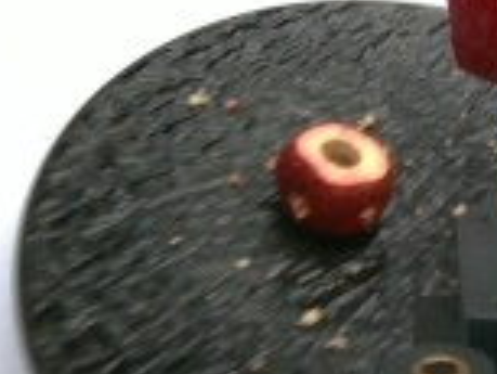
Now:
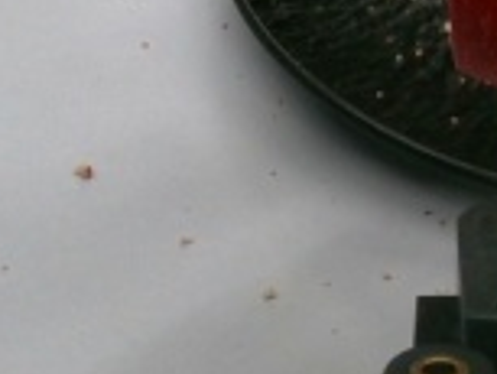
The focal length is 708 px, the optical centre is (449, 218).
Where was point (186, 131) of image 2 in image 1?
out of view
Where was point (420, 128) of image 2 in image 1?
out of view
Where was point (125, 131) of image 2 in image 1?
out of view
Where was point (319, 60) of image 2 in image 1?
out of view
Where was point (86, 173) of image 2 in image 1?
out of view
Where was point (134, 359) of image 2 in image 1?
out of view
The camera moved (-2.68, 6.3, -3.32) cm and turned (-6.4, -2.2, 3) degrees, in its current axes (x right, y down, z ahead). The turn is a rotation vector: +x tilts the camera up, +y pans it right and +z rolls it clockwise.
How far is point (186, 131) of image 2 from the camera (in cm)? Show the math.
In image 1: out of view, so can't triangulate
Estimated depth ≈ 18.2 cm
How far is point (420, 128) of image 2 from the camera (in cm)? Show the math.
In image 1: out of view, so can't triangulate
Estimated depth ≈ 16.7 cm
